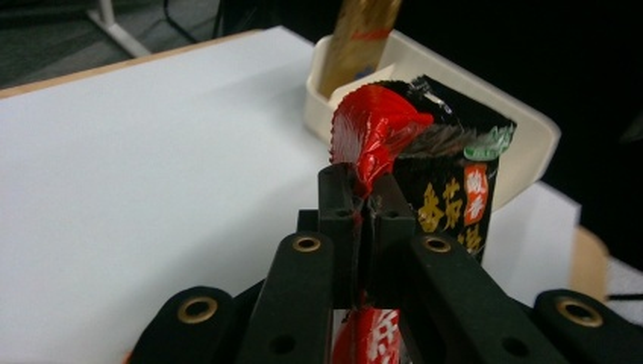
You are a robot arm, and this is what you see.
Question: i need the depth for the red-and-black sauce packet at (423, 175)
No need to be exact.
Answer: 6 in

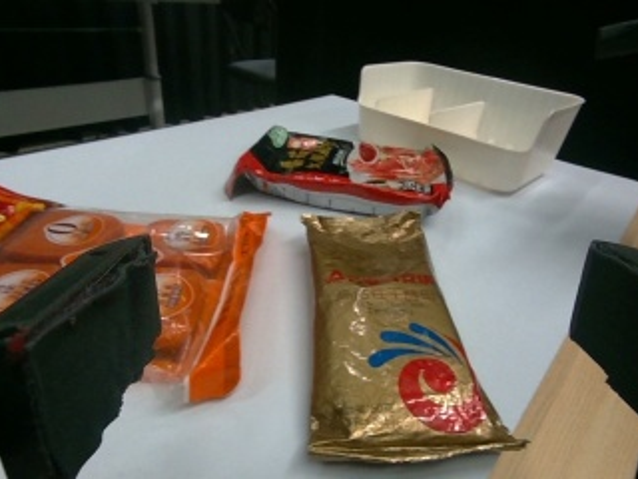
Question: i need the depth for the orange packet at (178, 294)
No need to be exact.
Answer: 10 in

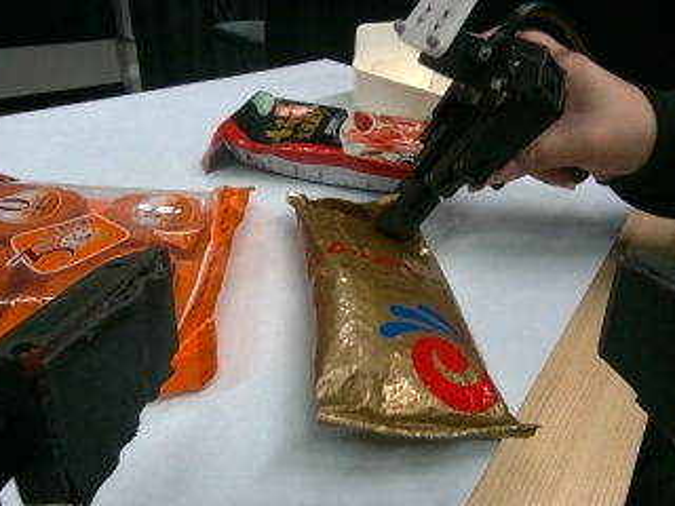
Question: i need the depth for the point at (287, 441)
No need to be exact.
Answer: 7 in

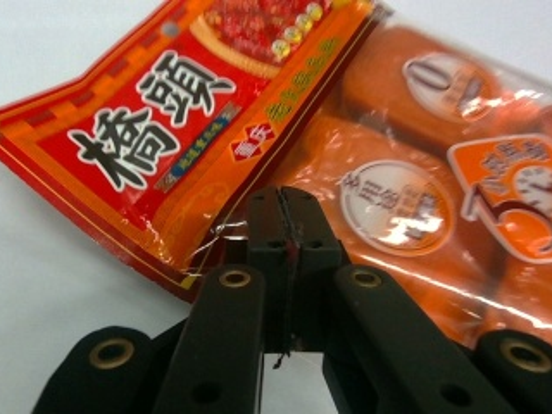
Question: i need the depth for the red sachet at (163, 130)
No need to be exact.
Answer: 5 in

